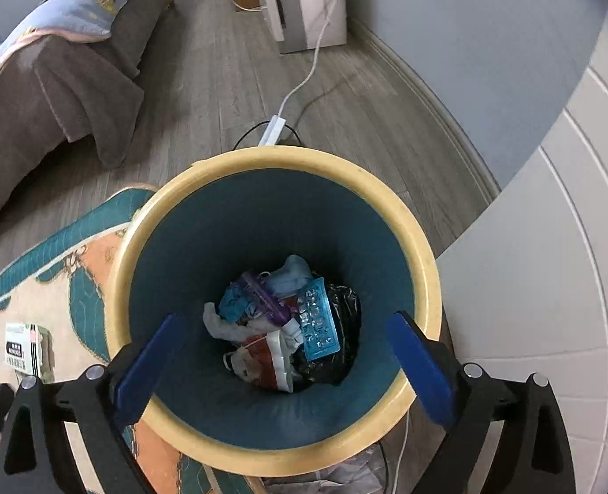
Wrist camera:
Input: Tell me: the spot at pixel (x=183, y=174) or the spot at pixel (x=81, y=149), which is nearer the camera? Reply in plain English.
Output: I'd say the spot at pixel (x=183, y=174).
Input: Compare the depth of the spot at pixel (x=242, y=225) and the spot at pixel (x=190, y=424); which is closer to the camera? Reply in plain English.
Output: That would be the spot at pixel (x=190, y=424).
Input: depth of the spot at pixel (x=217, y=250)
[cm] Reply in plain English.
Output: That's 29.3 cm.
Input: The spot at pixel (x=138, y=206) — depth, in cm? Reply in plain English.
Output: Estimated at 26.6 cm.
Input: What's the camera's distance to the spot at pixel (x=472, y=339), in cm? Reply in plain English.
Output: The depth is 31.8 cm.
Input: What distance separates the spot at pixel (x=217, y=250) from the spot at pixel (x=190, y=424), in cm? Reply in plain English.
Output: Roughly 18.8 cm in a straight line.
